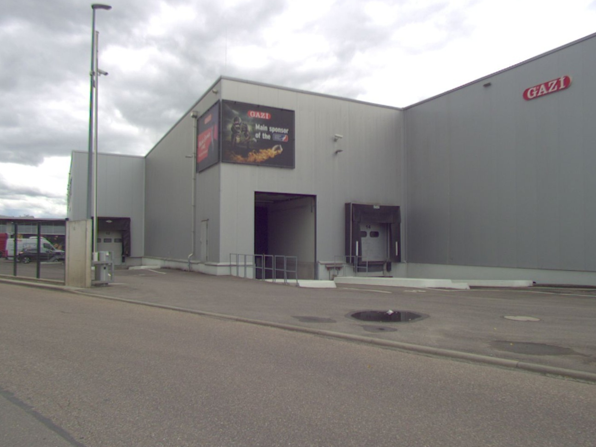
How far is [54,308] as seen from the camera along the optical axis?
34.4 feet

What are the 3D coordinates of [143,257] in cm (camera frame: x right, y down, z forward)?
(-1401, 301, 4149)

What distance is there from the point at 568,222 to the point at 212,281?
14.6 metres

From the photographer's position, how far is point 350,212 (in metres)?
25.3

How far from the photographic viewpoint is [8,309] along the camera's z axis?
10.2 metres

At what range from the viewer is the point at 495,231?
2177 centimetres

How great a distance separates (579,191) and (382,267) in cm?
1090

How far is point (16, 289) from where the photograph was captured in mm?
15367

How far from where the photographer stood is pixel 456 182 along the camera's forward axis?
2397 centimetres

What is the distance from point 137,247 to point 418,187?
26.5 meters

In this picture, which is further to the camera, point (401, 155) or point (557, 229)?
point (401, 155)

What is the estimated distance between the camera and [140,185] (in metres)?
41.8

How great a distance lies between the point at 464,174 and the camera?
77.0 feet

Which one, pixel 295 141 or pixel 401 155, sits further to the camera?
pixel 401 155

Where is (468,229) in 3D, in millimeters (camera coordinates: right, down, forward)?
(8514, 262, 23138)

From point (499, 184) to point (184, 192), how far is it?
58.4 ft

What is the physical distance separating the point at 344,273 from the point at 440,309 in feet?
48.9

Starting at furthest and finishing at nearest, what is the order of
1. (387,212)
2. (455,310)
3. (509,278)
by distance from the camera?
(387,212)
(509,278)
(455,310)

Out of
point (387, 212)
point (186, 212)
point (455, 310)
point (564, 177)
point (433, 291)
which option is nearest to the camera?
point (455, 310)

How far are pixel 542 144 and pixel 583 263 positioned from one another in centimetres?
513

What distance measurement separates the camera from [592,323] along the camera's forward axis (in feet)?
27.8

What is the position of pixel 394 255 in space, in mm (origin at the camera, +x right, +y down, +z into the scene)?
(5637, 1829, 26895)

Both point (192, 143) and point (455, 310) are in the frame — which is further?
point (192, 143)
